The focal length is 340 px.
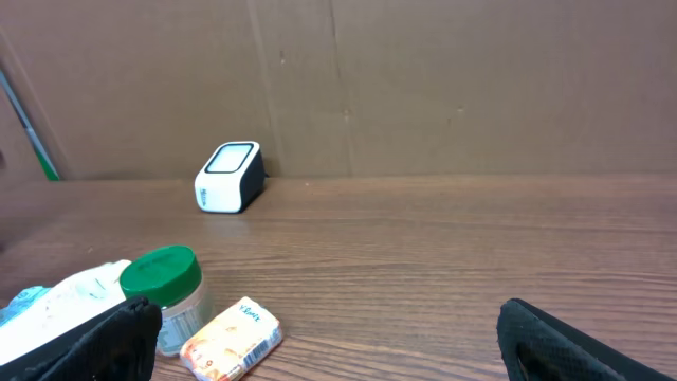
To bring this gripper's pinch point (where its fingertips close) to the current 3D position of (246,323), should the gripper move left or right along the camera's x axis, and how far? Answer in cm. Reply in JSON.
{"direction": "left", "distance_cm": 8.0}

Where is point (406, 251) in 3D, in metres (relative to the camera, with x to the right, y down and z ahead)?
(0.089, 0.077, 0.426)

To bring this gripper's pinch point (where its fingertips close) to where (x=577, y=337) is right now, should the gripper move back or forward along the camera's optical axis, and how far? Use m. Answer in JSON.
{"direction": "back", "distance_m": 0.025}

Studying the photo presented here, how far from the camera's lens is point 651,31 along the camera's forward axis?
452 millimetres

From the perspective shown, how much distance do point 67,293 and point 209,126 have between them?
1.385 feet

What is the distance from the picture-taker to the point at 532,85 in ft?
1.695

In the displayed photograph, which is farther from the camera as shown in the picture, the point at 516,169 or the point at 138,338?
the point at 516,169

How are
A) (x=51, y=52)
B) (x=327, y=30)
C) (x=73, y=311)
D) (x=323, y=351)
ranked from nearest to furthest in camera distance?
1. (x=323, y=351)
2. (x=73, y=311)
3. (x=327, y=30)
4. (x=51, y=52)

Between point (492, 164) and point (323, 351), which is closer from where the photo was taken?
point (323, 351)

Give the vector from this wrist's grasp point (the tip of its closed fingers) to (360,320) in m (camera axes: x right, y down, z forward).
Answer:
(0.024, 0.094, 0.241)

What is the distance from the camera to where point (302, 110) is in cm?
63.7

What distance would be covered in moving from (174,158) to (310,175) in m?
0.329

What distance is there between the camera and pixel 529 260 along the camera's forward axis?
38.1 cm

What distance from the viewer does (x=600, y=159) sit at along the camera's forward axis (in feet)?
1.757

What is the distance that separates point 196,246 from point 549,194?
1.728 feet

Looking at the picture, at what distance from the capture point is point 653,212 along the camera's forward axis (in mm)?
432

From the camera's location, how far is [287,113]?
0.647 meters

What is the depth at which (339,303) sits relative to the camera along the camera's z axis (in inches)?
14.12

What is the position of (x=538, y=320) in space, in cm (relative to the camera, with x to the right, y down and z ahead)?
(4.7, 3.0, 7.8)

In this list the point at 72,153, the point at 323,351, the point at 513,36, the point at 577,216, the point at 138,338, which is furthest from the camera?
the point at 72,153

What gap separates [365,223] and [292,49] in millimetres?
328

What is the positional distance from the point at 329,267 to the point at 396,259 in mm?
81

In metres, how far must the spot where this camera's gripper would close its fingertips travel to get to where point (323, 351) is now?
0.239

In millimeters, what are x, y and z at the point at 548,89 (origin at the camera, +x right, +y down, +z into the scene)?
(322, -150, 513)

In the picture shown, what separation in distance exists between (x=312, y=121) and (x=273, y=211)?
18.6 cm

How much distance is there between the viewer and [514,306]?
0.087 metres

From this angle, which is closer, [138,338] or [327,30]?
[138,338]
